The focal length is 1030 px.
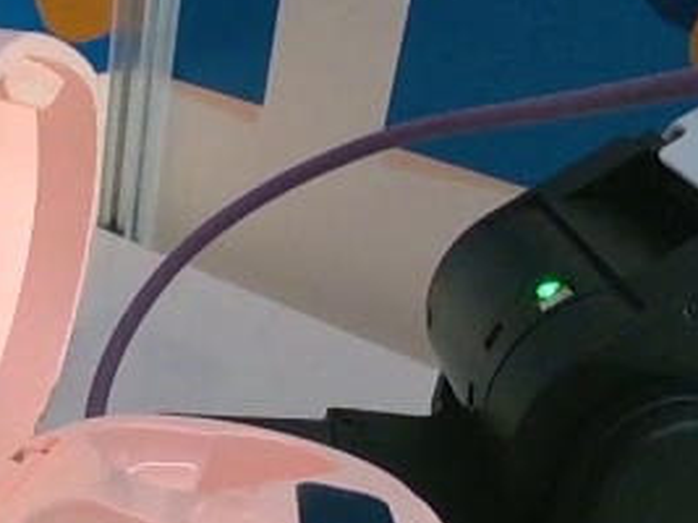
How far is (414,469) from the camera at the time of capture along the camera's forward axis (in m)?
0.24

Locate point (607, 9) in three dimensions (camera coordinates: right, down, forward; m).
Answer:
(0.171, -0.170, 0.721)

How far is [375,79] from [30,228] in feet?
2.39

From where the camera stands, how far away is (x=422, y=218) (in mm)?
826

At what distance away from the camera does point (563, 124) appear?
755mm

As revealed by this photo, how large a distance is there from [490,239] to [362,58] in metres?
0.59

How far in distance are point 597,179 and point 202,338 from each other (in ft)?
1.74

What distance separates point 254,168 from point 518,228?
0.67 meters

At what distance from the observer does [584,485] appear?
19.3cm

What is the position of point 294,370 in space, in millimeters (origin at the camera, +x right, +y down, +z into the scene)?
(-40, 76, 721)

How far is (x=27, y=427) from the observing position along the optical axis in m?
0.10

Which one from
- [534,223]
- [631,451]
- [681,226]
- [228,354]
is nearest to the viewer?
[631,451]

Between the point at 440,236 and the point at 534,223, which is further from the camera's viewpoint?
the point at 440,236

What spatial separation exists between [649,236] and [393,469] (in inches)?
2.92

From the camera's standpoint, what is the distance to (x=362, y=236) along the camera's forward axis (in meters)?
0.86

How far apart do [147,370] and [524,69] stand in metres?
0.34

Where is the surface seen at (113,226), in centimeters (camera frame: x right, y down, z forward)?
(-22.0, -3.3, 94.4)

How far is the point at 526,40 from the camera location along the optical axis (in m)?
0.75

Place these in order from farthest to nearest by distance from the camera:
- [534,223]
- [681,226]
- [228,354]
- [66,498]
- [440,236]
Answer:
[440,236]
[228,354]
[534,223]
[681,226]
[66,498]

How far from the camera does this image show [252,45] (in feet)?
2.81

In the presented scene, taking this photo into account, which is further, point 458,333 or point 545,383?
point 458,333

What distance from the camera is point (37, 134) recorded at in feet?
0.31

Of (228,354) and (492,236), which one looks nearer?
(492,236)
